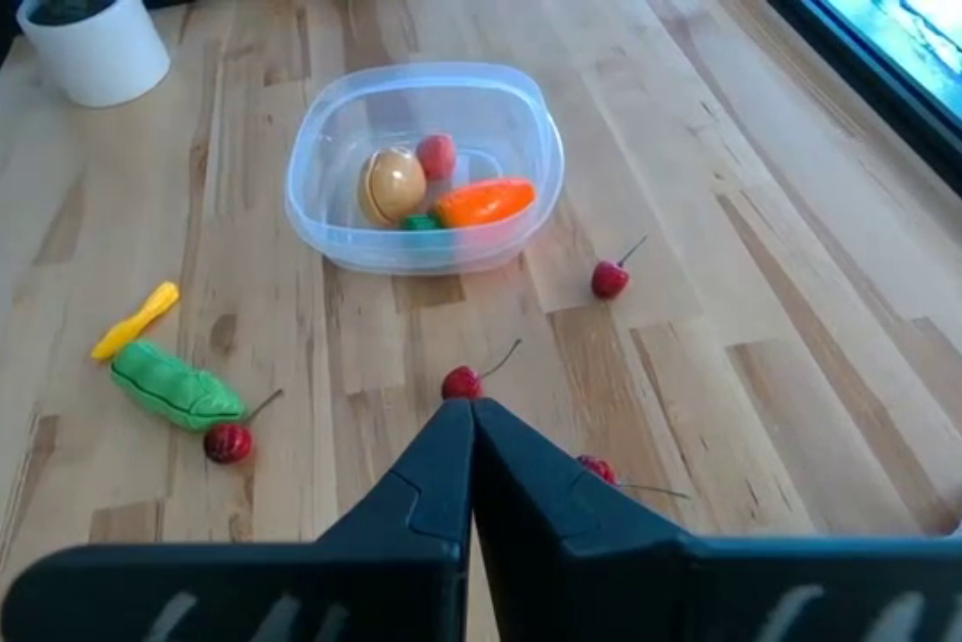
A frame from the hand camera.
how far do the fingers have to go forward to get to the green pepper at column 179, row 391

about 18.6 cm

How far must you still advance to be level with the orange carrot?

about 26.7 cm

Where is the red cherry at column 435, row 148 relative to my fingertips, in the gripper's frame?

right: 0.2 cm, then up: 2.9 cm, then forward: 31.4 cm

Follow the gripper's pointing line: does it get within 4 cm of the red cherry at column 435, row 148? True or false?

true

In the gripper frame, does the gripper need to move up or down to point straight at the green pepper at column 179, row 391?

down

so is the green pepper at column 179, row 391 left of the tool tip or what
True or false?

true

